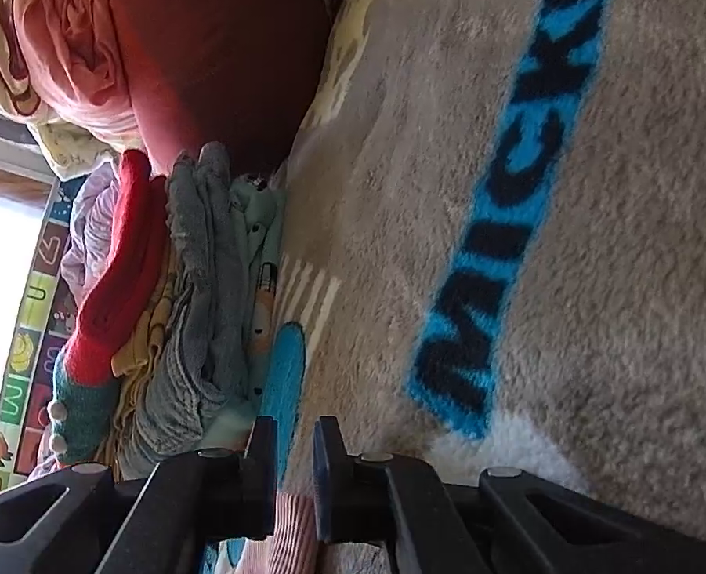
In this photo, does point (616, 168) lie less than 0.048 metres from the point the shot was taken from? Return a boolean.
false
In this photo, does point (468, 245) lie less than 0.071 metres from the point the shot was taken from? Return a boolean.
false
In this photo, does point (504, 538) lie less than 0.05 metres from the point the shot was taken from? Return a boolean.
false
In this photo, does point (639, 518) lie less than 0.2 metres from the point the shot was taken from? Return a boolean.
true
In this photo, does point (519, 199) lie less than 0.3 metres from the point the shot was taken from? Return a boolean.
true
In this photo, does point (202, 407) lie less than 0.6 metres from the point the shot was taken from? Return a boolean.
true
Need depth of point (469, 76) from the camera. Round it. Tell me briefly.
0.18 metres or so.
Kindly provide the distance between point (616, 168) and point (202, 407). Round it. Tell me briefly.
Estimated: 0.21 metres.
